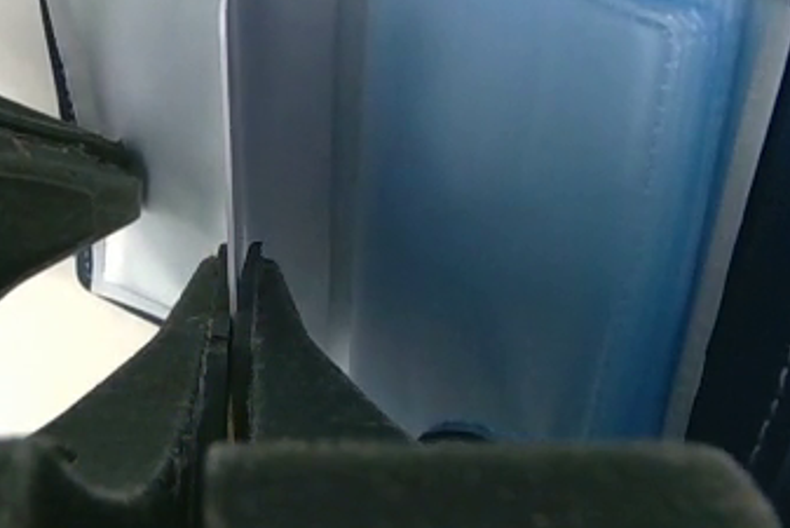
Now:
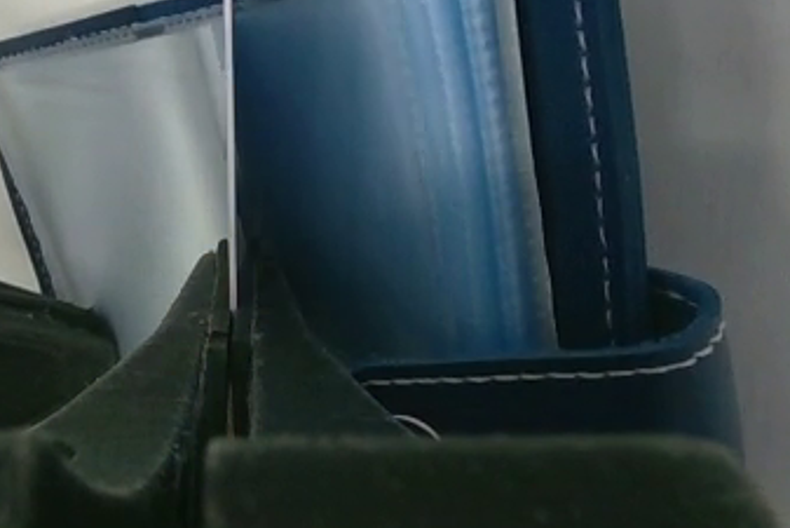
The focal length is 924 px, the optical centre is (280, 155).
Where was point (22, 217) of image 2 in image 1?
[48, 28]
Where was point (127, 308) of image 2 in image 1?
[168, 149]
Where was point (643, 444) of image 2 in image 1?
on the gripper
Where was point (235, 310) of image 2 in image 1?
on the gripper
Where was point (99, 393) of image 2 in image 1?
on the gripper
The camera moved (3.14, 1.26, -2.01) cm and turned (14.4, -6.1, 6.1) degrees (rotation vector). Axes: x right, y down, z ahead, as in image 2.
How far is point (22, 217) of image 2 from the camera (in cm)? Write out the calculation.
In image 1: (48, 28)
Lens distortion: small
With the camera's turn undone = (48, 28) rotated by (-14.4, 6.1, -6.1) degrees = (151, 281)
Disparity in x = 151 − 22 = 129 px
Pixels from centre = 151 − 280 = -129 px
Depth = (focal length × move right − pixels from centre × move ahead) / disparity = (924 × 3.14 − (-129) × (-2.01)) / 129 = (2901.36 − 259.29) / 129 = 2642.07 / 129 = 20.5 cm
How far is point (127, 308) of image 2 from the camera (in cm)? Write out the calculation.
In image 1: (168, 149)
Lens distortion: small
With the camera's turn undone = (168, 149) rotated by (-14.4, 6.1, -6.1) degrees = (278, 392)
Disparity in x = 278 − 127 = 151 px
Pixels from centre = 278 − 280 = -2 px
Depth = (focal length × move right − pixels from centre × move ahead) / disparity = (924 × 3.14 − (-2) × (-2.01)) / 151 = (2901.36 − 4.02) / 151 = 2897.34 / 151 = 19.2 cm
